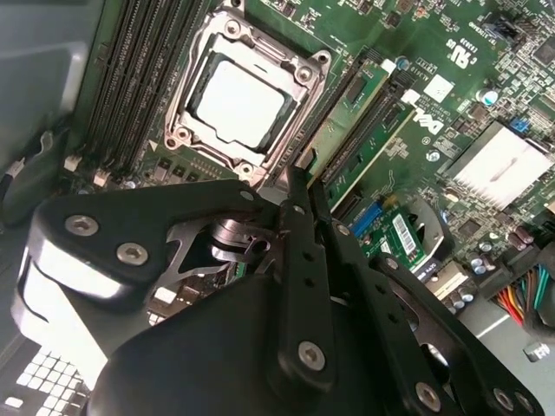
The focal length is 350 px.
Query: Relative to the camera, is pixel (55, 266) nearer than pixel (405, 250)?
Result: Yes.
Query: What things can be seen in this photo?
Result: Green circuit board, processor, memory slots, heatsink, coloured wires, black gripper
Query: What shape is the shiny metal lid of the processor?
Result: It is roughly square with a flat top.
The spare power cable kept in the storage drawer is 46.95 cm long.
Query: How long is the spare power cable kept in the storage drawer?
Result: 46.95 cm
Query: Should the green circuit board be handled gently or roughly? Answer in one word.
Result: Gently
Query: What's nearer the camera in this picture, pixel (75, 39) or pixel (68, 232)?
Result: Closer: pixel (68, 232)
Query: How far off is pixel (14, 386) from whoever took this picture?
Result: Depth: 7.2 in.
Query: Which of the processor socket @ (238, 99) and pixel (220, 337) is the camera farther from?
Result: Probably the processor socket @ (238, 99).
